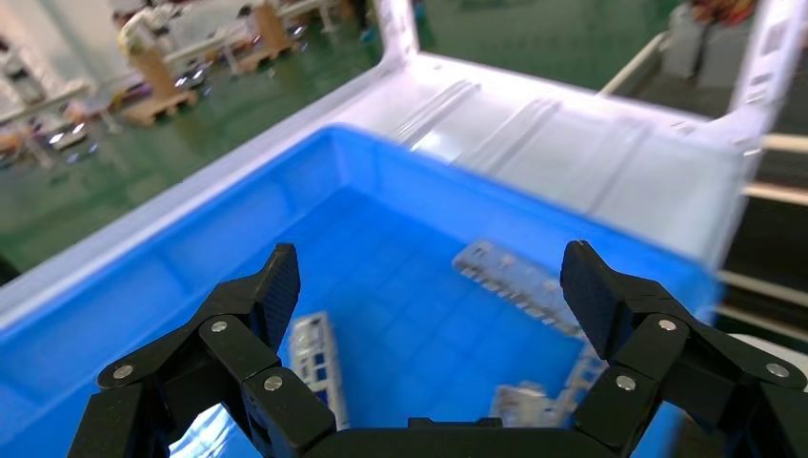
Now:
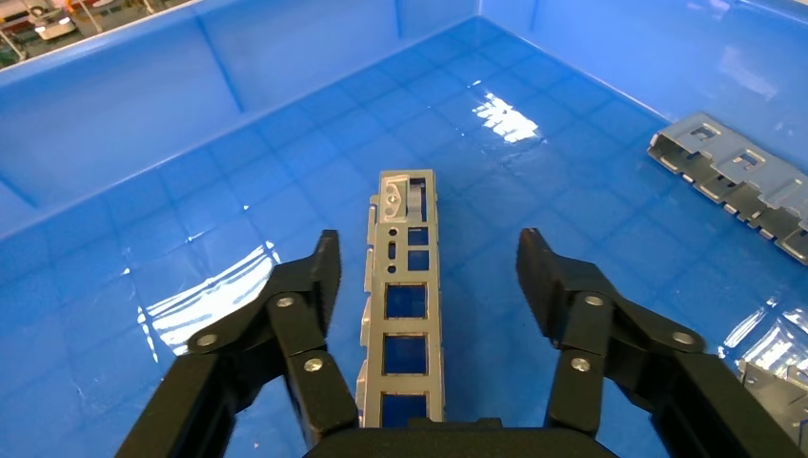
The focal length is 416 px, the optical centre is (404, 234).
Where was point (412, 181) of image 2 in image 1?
[312, 322]
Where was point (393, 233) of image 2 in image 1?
[304, 360]
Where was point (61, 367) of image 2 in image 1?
out of view
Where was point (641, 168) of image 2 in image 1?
[454, 278]
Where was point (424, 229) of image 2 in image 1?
[322, 353]
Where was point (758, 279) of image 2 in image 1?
[519, 334]
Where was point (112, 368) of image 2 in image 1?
out of view
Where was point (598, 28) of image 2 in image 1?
[415, 191]
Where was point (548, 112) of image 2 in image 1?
[395, 249]
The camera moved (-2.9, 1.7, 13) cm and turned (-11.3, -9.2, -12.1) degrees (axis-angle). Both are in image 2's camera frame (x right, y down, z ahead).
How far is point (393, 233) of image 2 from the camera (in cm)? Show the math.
Same point in image 1: (304, 360)
Lens distortion: small
Without the rotation = (304, 360) rotated by (11.3, 9.2, 12.1) degrees = (360, 257)
Shift in x = 360 - 393 = -33 px
Pixels from centre = 360 - 404 = -44 px
Depth = (focal length * move right - pixels from centre * move ahead) / shift = (416 * (-2.9) - (-44) * 13) / (-33) = (-1206.4 - (-572)) / (-33) = -634.4 / (-33) = 19.2 cm
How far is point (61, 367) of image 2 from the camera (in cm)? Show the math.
Same point in image 1: out of view, so can't triangulate
Depth: about 17.8 cm
